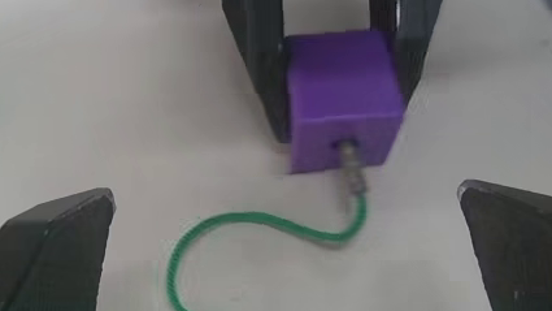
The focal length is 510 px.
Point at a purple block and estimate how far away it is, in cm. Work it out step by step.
Position in the image: (343, 94)
Edge pixels: (290, 104), (402, 97)
Span in pixels = √((402 - 290)² + (104 - 97)²) = 112 px
Actual span ≈ 2.8 cm
Distance = focal length × actual span / span in pixels = 510 × 2.8 / 112 = 12.8 cm
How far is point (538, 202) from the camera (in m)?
0.080
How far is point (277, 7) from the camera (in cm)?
13.1
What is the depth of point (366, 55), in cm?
13.5
